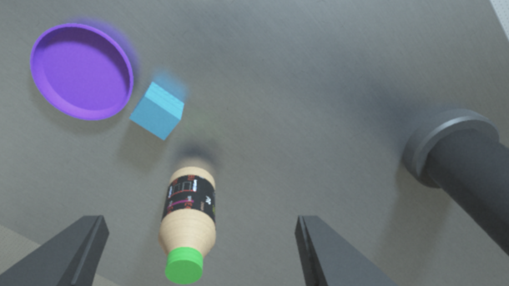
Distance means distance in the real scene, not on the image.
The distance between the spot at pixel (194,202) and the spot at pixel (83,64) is 16 centimeters.
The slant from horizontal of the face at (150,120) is 0 degrees.
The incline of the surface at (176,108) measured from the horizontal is 90 degrees.
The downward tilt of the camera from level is 60 degrees.
